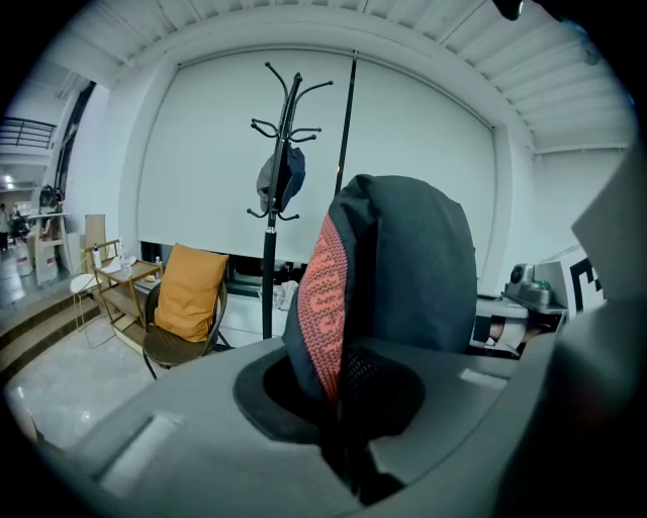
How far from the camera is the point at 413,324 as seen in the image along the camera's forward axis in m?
0.093

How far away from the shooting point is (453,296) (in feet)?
0.298

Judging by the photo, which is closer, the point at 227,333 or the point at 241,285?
the point at 227,333

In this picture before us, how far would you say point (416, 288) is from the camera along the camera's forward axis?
95 millimetres

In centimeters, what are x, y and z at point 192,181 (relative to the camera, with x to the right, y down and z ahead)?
(-93.5, -54.0, 82.3)

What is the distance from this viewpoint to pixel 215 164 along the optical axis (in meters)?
0.820

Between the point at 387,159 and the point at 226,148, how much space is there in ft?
3.624

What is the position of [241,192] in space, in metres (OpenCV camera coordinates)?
(-0.540, -0.422, 0.885)

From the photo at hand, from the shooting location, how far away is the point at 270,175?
1.869ft

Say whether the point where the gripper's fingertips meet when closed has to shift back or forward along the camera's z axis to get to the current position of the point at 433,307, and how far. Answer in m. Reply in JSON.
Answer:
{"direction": "back", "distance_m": 0.018}

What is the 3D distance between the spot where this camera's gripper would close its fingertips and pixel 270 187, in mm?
602

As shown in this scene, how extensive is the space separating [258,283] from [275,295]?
366mm

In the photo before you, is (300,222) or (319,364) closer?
(319,364)

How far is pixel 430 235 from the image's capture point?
0.100m

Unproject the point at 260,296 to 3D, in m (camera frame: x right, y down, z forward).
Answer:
(-0.480, 0.303, 1.088)

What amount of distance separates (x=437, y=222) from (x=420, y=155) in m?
1.253

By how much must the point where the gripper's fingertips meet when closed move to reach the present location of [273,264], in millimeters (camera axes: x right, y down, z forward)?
(-224, -21, 525)

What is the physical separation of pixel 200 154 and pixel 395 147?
1391 millimetres

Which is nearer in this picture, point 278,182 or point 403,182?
point 403,182

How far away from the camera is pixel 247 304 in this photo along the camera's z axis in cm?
103.9

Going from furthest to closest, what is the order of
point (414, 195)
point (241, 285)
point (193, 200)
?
point (241, 285) > point (193, 200) > point (414, 195)

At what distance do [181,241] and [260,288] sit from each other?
2.393 feet

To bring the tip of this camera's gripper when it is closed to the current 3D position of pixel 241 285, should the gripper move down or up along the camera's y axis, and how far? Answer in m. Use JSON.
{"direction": "down", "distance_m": 0.188}

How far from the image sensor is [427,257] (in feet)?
0.319

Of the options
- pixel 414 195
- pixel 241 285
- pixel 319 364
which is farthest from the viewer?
pixel 241 285

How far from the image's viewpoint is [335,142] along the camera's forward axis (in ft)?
2.853

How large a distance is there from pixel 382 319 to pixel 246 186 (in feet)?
3.537
